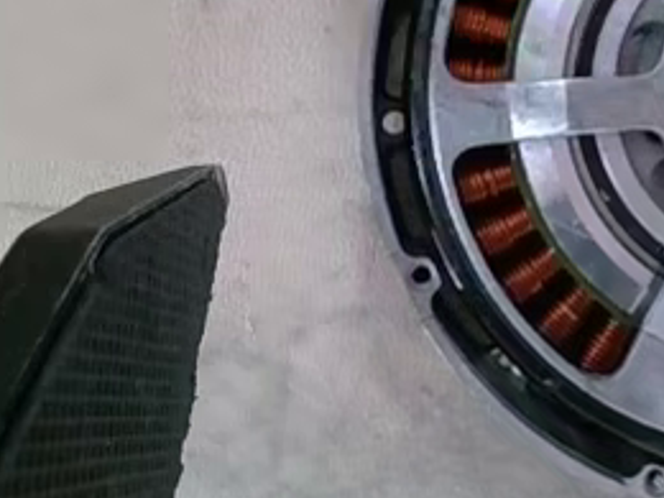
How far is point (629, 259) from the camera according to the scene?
0.388 feet

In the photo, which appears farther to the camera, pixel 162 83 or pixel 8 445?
pixel 162 83

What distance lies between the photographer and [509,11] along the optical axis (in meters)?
0.121

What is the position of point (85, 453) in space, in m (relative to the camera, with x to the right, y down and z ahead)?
(-0.016, 0.014, 0.074)

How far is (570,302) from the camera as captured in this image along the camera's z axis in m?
0.121

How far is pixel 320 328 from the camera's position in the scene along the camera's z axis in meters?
0.146

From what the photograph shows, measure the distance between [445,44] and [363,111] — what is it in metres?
0.014

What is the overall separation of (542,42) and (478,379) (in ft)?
0.138

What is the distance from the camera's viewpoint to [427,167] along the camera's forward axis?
12.2 centimetres

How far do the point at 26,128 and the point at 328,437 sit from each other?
61mm

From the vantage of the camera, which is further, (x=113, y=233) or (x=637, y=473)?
(x=637, y=473)

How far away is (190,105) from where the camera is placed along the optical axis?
145 millimetres

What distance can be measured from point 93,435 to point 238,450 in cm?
7.5

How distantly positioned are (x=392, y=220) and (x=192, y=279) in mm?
36

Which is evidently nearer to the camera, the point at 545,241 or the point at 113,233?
the point at 113,233

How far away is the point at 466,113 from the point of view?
0.118 meters

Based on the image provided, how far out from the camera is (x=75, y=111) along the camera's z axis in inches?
5.77

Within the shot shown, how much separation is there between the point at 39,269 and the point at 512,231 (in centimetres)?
6.3

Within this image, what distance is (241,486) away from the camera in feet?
0.489

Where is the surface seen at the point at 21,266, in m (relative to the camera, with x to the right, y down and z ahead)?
(-0.022, 0.001, 0.076)

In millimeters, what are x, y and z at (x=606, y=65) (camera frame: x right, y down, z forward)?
(33, -22, 117)
